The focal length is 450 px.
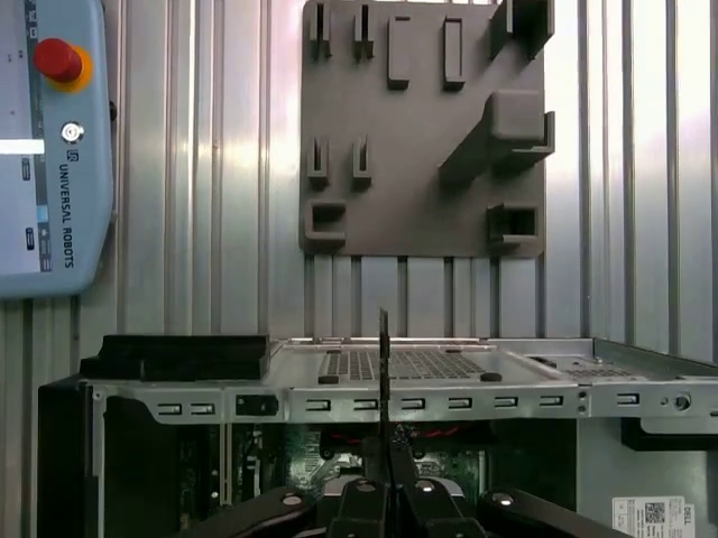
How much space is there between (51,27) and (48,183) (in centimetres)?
12.1

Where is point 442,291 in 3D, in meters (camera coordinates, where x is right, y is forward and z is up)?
(0.073, 0.381, -0.014)

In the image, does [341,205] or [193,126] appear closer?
[341,205]

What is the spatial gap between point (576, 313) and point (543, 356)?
2.10 inches

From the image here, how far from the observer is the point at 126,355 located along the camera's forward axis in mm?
230

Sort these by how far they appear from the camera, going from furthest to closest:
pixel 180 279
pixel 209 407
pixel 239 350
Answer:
1. pixel 180 279
2. pixel 239 350
3. pixel 209 407

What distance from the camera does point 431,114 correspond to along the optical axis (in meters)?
0.376

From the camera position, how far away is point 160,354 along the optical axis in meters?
0.231

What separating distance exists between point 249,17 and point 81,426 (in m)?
0.344

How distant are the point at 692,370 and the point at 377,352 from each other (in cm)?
19.2

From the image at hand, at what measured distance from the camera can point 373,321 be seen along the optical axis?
379 mm

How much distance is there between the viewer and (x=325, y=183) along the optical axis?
0.367 metres

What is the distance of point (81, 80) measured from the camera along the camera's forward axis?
0.336 m

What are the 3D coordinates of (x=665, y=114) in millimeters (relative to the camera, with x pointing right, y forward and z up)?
(272, 388, 142)

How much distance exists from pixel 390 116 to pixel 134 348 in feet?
0.876

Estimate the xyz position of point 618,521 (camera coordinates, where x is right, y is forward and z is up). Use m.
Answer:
(0.133, 0.223, -0.125)

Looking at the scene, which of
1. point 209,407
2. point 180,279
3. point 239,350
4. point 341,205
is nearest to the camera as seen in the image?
point 209,407

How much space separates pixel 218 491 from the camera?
34.8 centimetres

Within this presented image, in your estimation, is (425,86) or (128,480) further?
(425,86)

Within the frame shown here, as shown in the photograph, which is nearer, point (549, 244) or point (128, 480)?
point (128, 480)

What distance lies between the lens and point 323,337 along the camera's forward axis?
0.374 metres

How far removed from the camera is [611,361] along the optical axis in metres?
0.340

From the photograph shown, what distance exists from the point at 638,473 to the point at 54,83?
0.464 meters
